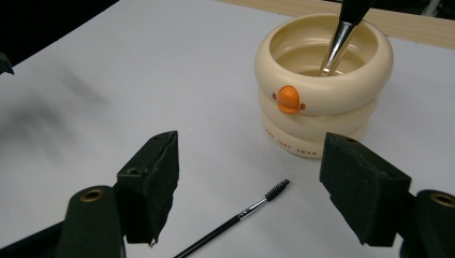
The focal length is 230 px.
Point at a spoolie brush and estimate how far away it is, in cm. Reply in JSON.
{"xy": [236, 218], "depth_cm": 21.0}
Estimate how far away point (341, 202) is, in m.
0.084
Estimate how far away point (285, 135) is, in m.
0.214
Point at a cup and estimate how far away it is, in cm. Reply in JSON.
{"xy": [322, 82], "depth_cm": 15.6}
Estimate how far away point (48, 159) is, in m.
0.310
